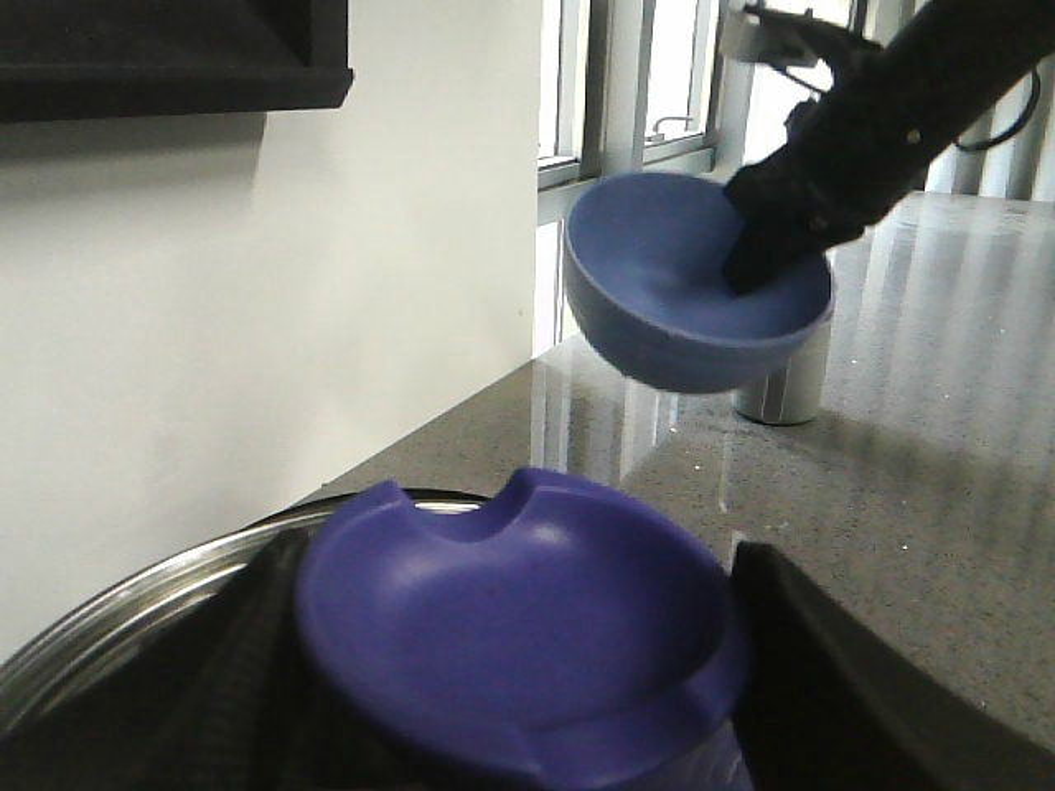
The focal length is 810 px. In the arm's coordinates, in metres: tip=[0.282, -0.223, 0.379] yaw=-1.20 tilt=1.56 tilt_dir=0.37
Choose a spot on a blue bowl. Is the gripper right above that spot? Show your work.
Blue bowl: at (660, 297)
Going straight down, the gripper lands at: (525, 593)
Error right in the picture ≈ 0.081 m
Error up in the picture ≈ 0.351 m
Picture right, in the arm's axes = (cos(yaw), sin(yaw)) = (cos(-1.20), sin(-1.20)) = (0.362, -0.932)
Picture up, in the arm's axes = (-sin(yaw), cos(yaw)) = (0.932, 0.362)
Move = error right × picture right + error up × picture up = 0.081 × (0.362, -0.932) + 0.351 × (0.932, 0.362) = (0.356, 0.052) m
Target = tip + move = (0.282, -0.223) + (0.356, 0.052) = (0.638, -0.171) m
Distance to move = √(0.356² + 0.052²) = 0.360 m
Lined up (within 0.02 m)? 0.360 ≥ 0.02, so no
